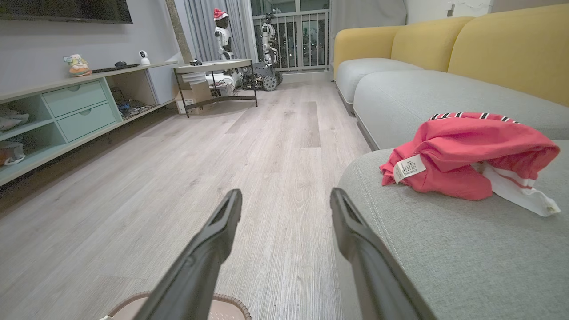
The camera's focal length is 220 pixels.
Range to the point at (444, 157)? Round it. Write numbers in words.
Answer:
thirty centimetres
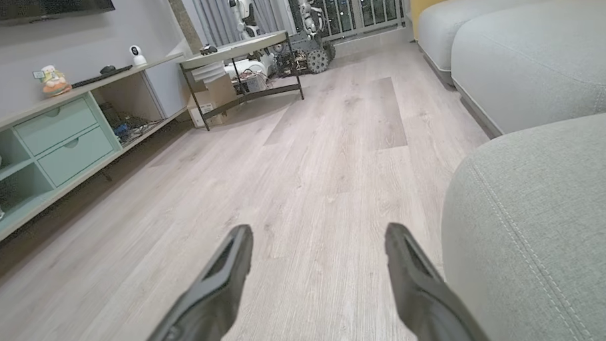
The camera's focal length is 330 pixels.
Range to the point at (211, 144)? Round it. Write numbers in words.
Answer:
two hundred ten centimetres
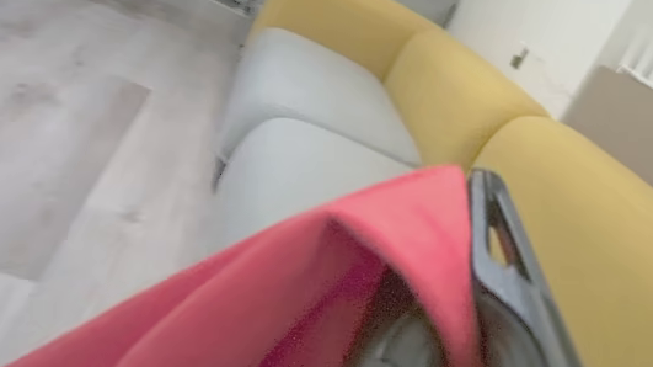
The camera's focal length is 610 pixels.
Range to the point at (102, 205)? Round it. Write numbers in words.
Answer:
one hundred sixty-four centimetres
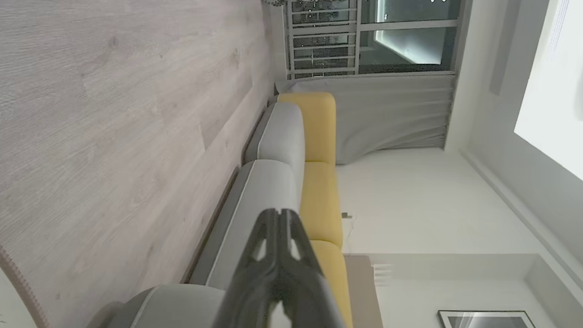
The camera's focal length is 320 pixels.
Range to the point at (287, 176)? Round it. Write numbers in words.
Answer:
one hundred eighty-five centimetres
